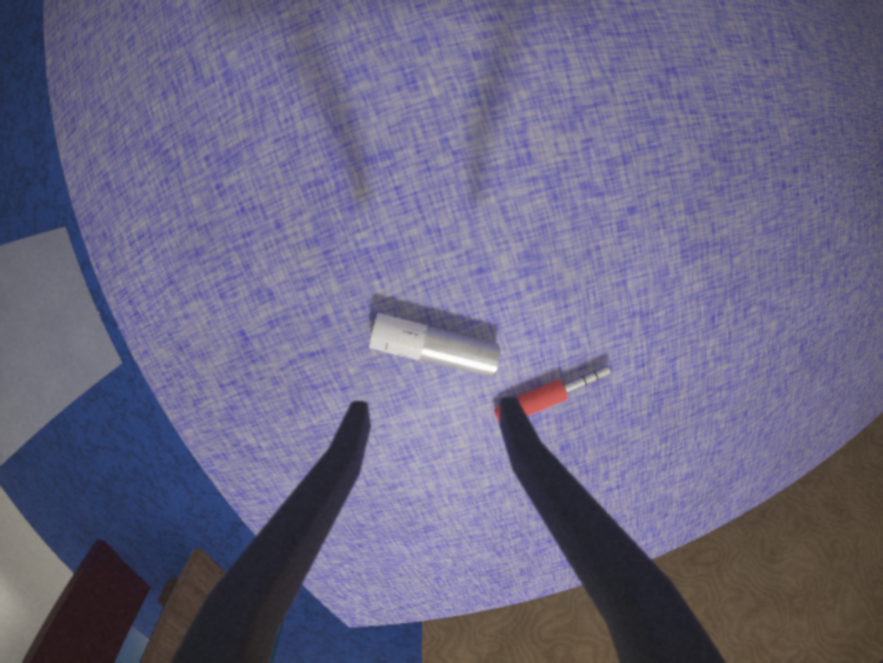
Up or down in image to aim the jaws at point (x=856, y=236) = up
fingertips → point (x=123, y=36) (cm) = 28.4
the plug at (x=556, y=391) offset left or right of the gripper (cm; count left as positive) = -6.9
